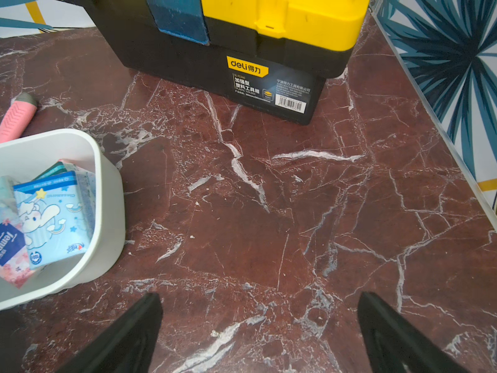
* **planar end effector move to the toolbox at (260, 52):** right 0.000 m, then up 0.105 m
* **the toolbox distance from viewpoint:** 0.220 m
